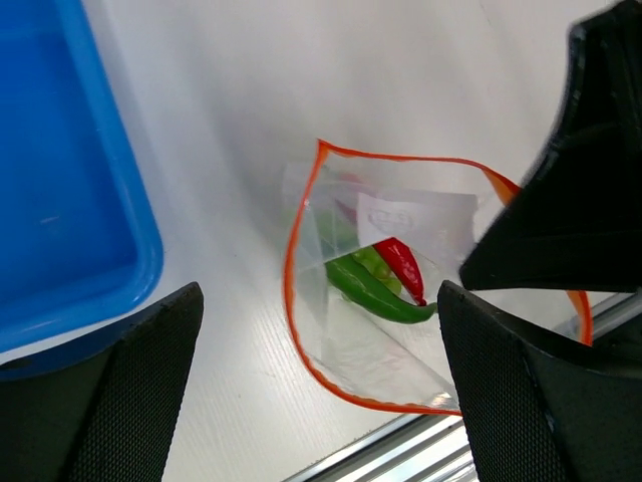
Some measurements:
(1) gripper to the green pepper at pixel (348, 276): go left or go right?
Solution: The green pepper at pixel (348, 276)? right.
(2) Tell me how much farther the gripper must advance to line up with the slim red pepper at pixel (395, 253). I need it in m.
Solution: I'd say 0.156 m.
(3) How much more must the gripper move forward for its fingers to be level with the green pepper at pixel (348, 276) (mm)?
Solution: The green pepper at pixel (348, 276) is 128 mm ahead.
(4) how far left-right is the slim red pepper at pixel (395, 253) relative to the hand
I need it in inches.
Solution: It comes to 2.8 in to the right.
